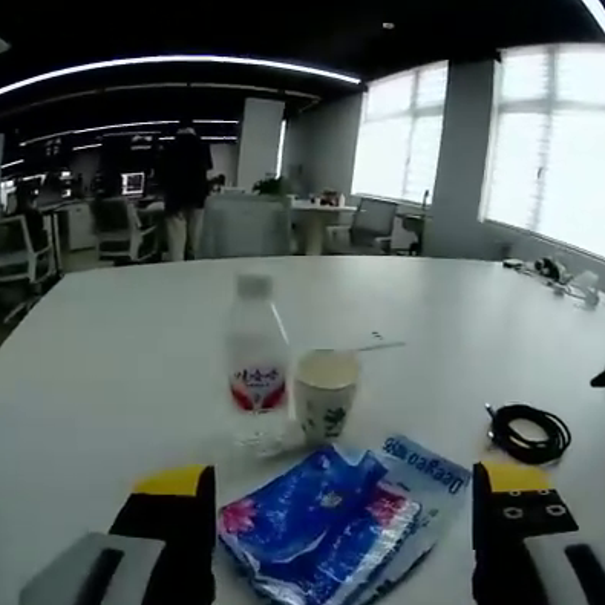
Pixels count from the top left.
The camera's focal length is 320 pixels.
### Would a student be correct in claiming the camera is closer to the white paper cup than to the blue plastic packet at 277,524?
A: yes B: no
B: no

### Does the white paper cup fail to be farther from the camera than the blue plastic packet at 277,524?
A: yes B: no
B: no

